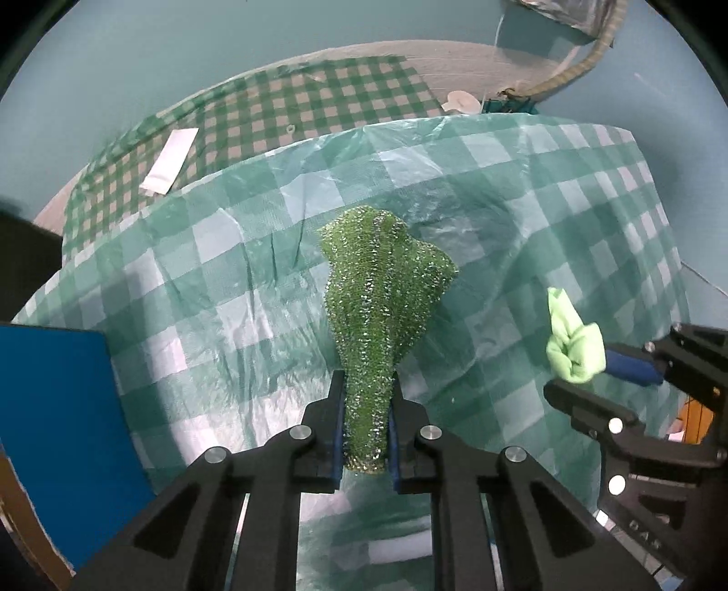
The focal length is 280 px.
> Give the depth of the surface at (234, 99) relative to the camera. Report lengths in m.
Approx. 0.50 metres.
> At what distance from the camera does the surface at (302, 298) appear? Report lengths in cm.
Approx. 15 centimetres.
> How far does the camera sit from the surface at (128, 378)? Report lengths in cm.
Approx. 14 centimetres.
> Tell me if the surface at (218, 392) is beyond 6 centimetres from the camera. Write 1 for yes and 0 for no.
1
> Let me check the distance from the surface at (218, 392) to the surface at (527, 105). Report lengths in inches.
Approx. 54 inches.
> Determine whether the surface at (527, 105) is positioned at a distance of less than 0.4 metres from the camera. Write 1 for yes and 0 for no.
0
